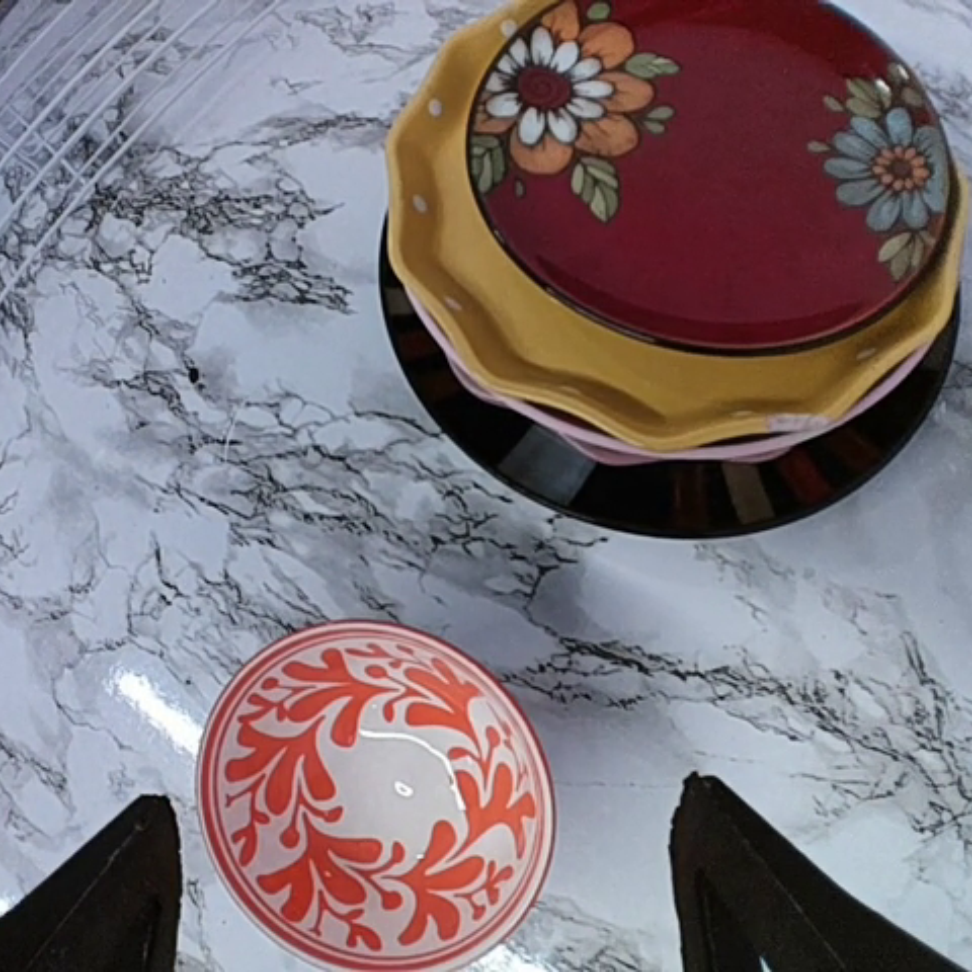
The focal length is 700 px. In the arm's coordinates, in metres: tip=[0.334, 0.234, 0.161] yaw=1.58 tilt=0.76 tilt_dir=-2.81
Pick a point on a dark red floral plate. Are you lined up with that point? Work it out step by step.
Dark red floral plate: at (719, 173)
Spot straight below the gripper: (523, 746)
Offset right in the image: about 0.075 m
Offset up in the image: about 0.167 m
Image right, in the arm's axes = (cos(yaw), sin(yaw)) = (cos(1.58), sin(1.58)) = (-0.009, 1.000)
Image up, in the arm's axes = (-sin(yaw), cos(yaw)) = (-1.000, -0.009)
Move = offset right * image right + offset up * image up = 0.075 * (-0.009, 1.000) + 0.167 * (-1.000, -0.009) = (-0.168, 0.073) m
Target = tip + move = (0.334, 0.234) + (-0.168, 0.073) = (0.166, 0.307) m
Distance to move = sqrt((-0.168)^2 + 0.073^2) = 0.183 m
Lined up (within 0.02 m)? 0.183 >= 0.02, so no
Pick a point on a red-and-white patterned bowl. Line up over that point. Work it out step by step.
Red-and-white patterned bowl: at (377, 800)
Spot straight below the gripper: (523, 746)
Offset right in the image: about -0.057 m
Offset up in the image: about -0.027 m
Image right, in the arm's axes = (cos(yaw), sin(yaw)) = (cos(1.58), sin(1.58)) = (-0.009, 1.000)
Image up, in the arm's axes = (-sin(yaw), cos(yaw)) = (-1.000, -0.009)
Move = offset right * image right + offset up * image up = -0.057 * (-0.009, 1.000) + (-0.027) * (-1.000, -0.009) = (0.028, -0.057) m
Target = tip + move = (0.334, 0.234) + (0.028, -0.057) = (0.362, 0.177) m
Distance to move = sqrt(0.028^2 + (-0.057)^2) = 0.064 m
Already lined up (within 0.02 m)? 0.064 >= 0.02, so no
